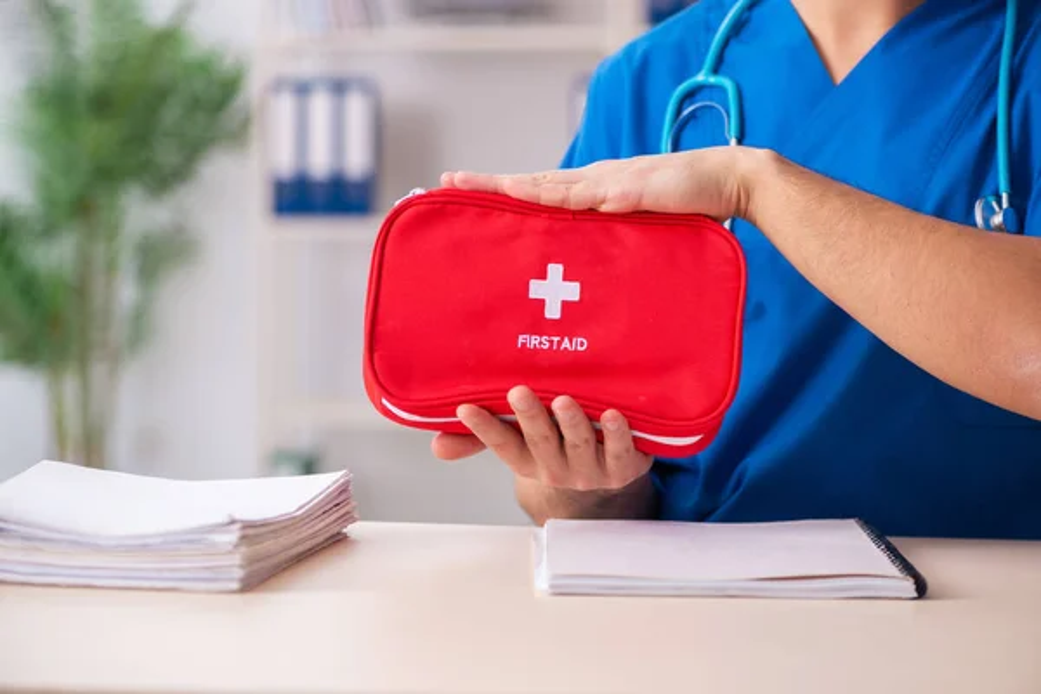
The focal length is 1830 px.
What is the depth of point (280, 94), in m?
3.739
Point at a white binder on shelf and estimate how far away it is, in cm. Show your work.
Pixel: (325, 144)
Opposite edges: (323, 214), (325, 77)
Size in pixels = √((325 - 323)² + (214 - 77)²) = 137 px
True size ≈ 28.0 cm
Distance from the camera = focal length × true size / size in pixels = 1830 × 28.0 / 137 = 374.0 cm
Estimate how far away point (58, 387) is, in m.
3.906
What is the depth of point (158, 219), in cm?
412.5
